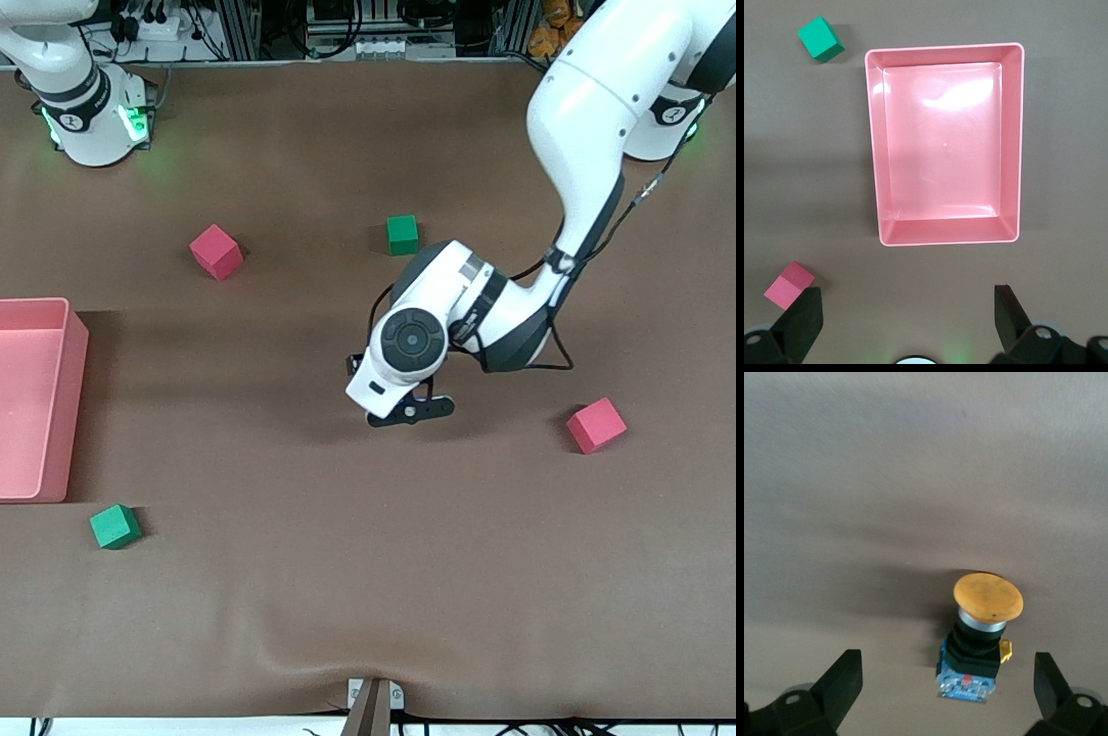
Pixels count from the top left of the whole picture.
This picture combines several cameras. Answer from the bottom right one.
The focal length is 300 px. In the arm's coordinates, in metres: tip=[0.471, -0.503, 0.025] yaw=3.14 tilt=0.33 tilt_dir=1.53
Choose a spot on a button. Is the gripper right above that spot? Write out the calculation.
Button: at (976, 637)
Spot straight below the gripper: (949, 656)
Error right in the image ≈ 0.016 m
Error up in the image ≈ 0.018 m
Image right, in the arm's axes = (cos(yaw), sin(yaw)) = (cos(3.14), sin(3.14)) = (-1.000, 0.002)
Image up, in the arm's axes = (-sin(yaw), cos(yaw)) = (-0.002, -1.000)
Move = error right × image right + error up × image up = 0.016 × (-1.000, 0.002) + 0.018 × (-0.002, -1.000) = (-0.016, -0.018) m
New position = tip + move = (0.471, -0.503) + (-0.016, -0.018) = (0.455, -0.521) m
Length of the move = √((-0.016)² + (-0.018)²) = 0.024 m
Lined up (within 0.02 m)? 0.024 ≥ 0.02, so no
